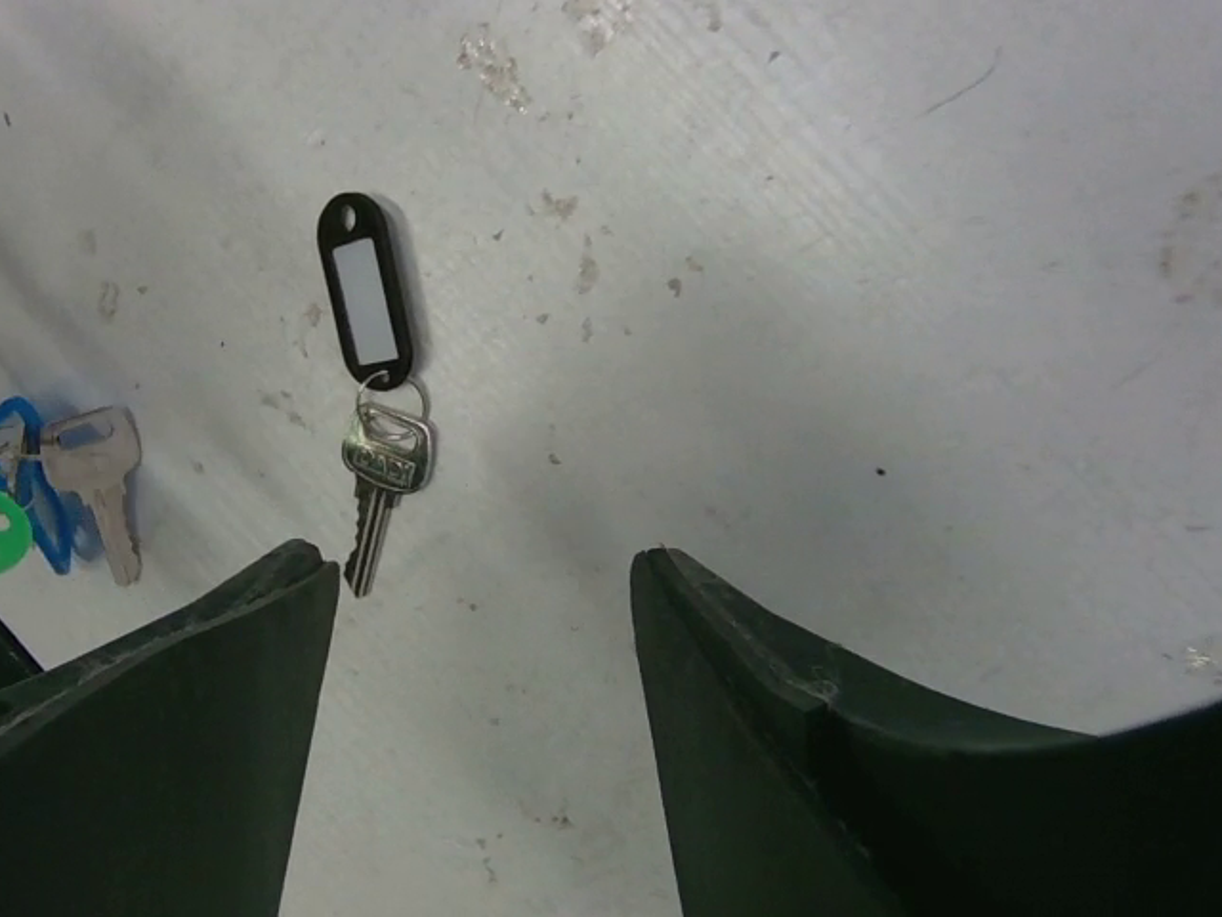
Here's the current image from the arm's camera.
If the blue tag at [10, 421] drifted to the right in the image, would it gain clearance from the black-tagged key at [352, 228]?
no
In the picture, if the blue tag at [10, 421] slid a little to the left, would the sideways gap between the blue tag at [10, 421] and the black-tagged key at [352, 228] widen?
yes
